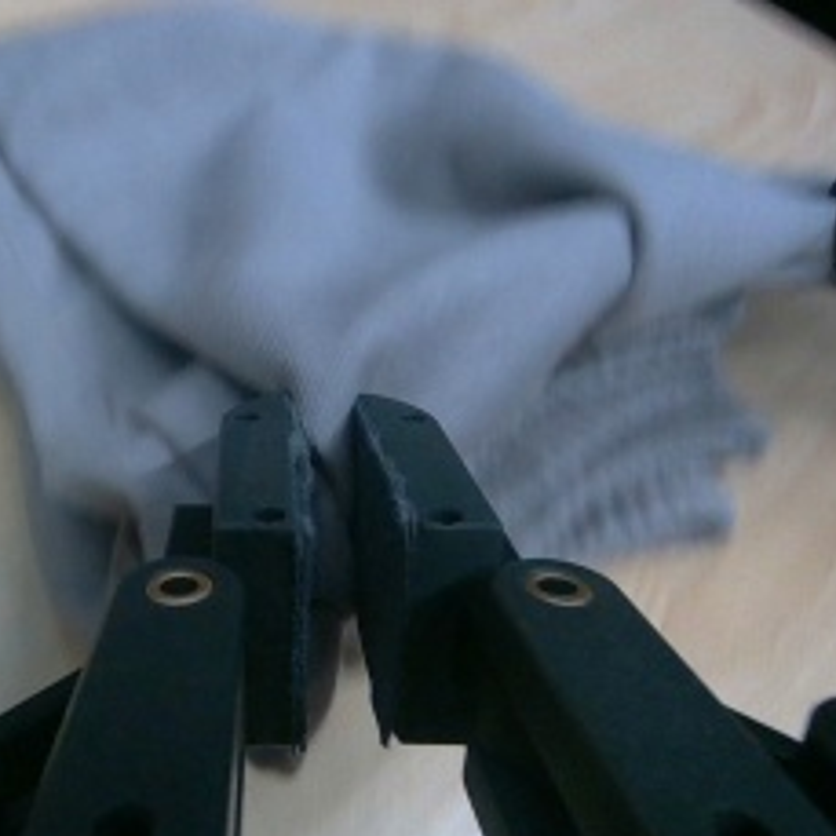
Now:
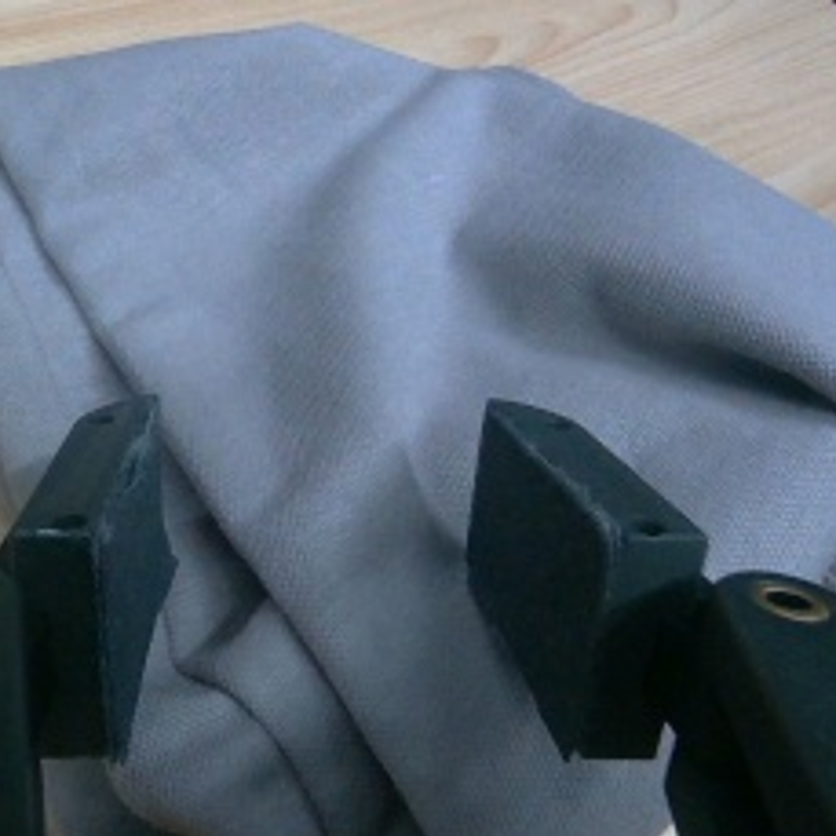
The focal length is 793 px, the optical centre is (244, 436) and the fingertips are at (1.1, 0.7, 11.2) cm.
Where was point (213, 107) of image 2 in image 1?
[148, 67]
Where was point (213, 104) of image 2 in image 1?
[148, 64]
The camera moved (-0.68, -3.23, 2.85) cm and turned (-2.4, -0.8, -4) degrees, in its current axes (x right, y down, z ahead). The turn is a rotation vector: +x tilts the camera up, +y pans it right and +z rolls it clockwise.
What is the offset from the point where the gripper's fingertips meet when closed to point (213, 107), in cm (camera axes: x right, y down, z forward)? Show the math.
In image 1: (148, 67)
Lens distortion: small
With the camera's turn undone = (148, 67) rotated by (2.4, 0.8, 4) degrees = (185, 21)
Parallax in y = 21 - 107 = -86 px
Pixels from centre = 21 - 436 = -415 px
Depth = (focal length * move down - pixels from centre * move ahead) / parallax = (793 * (-3.23) - (-415) * 2.85) / (-86) = (-2561.39 - (-1182.75)) / (-86) = -1378.64 / (-86) = 16.0 cm
Right of the camera = (x - centre x) * depth / focal length = (213 - 244) * 16.0 / 793 = -0.6 cm
Down from the camera = (y - centre y) * depth / focal length = (107 - 436) * 16.0 / 793 = -6.6 cm
Offset = (right, down, depth) - fingertips = (-0.6, -6.6, 16.0) - (1.1, 0.7, 11.2) = (-1.7, -7.3, 4.8) cm
Between the fingers? no
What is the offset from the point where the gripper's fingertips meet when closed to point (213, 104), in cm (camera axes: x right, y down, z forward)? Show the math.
In image 1: (148, 64)
Lens distortion: small
With the camera's turn undone = (148, 64) rotated by (2.4, 0.8, 4) degrees = (185, 18)
Parallax in y = 18 - 104 = -86 px
Pixels from centre = 18 - 436 = -418 px
Depth = (focal length * move down - pixels from centre * move ahead) / parallax = (793 * (-3.23) - (-418) * 2.85) / (-86) = (-2561.39 - (-1191.3)) / (-86) = -1370.09 / (-86) = 15.9 cm
Right of the camera = (x - centre x) * depth / focal length = (213 - 244) * 15.9 / 793 = -0.6 cm
Down from the camera = (y - centre y) * depth / focal length = (104 - 436) * 15.9 / 793 = -6.7 cm
Offset = (right, down, depth) - fingertips = (-0.6, -6.7, 15.9) - (1.1, 0.7, 11.2) = (-1.7, -7.4, 4.7) cm
Between the fingers? no
